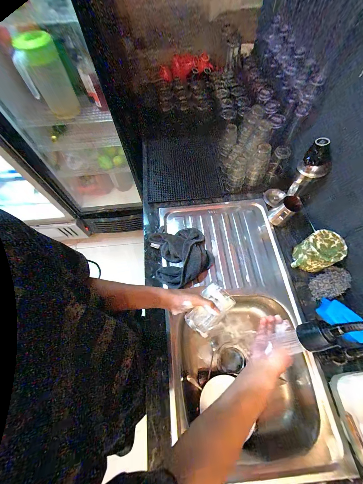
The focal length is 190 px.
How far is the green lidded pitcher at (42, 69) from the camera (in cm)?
74.1
